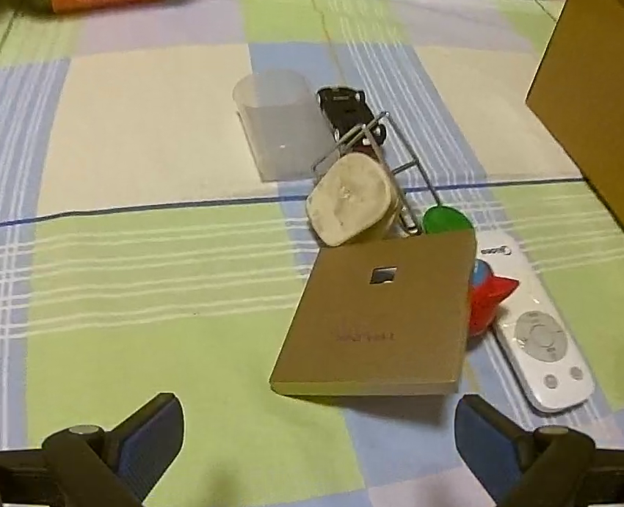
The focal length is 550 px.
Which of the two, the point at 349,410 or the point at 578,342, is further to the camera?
the point at 578,342

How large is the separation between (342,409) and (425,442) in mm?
42

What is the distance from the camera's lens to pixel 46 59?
388 mm

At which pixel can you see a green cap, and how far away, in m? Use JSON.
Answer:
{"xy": [448, 221], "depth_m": 0.289}

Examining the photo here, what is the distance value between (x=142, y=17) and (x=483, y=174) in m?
0.32

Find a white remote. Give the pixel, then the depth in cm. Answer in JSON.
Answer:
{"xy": [539, 341], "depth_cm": 26.7}

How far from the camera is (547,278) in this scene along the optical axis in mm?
317

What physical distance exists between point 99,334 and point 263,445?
97 mm

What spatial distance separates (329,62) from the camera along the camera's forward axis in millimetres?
427

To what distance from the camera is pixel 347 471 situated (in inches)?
8.98

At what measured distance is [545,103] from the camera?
1.340 ft

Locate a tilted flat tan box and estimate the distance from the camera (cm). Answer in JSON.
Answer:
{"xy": [382, 319], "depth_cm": 24.5}

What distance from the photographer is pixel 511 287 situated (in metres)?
0.25

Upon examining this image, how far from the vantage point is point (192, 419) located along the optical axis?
235 mm

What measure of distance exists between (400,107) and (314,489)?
0.29 metres

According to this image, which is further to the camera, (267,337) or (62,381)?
(267,337)

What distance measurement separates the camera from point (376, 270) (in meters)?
0.27

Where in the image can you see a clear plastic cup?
[279,121]

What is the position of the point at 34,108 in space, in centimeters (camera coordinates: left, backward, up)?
(20.0, -35.1, 10.6)

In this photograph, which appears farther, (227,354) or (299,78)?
(299,78)

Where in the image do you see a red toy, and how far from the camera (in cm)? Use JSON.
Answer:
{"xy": [492, 304], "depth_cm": 25.4}

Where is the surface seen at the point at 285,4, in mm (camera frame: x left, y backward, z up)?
(25, -479, 234)

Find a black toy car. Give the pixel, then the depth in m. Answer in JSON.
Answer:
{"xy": [345, 106], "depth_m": 0.358}
